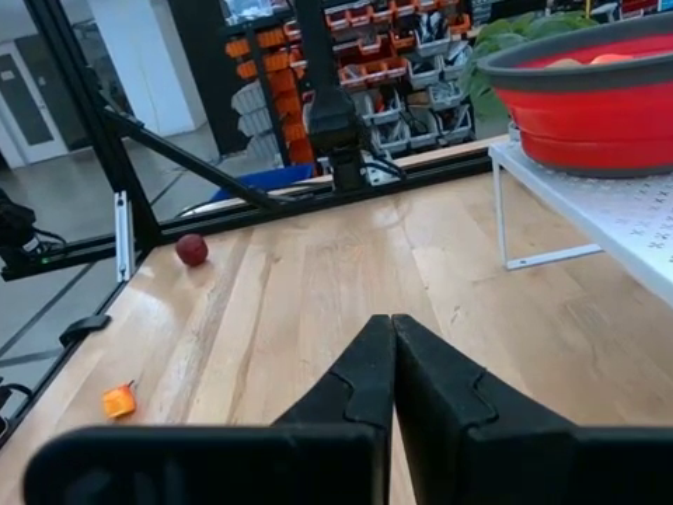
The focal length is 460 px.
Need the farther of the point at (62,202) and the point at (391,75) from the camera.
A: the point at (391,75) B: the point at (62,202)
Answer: B
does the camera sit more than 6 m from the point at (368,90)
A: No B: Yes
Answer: A
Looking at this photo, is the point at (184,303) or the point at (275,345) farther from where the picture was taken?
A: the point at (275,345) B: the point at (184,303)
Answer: B
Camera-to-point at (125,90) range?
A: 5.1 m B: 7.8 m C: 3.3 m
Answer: A
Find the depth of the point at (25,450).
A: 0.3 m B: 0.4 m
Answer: B
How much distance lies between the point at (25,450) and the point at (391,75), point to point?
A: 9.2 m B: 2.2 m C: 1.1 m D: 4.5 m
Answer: B
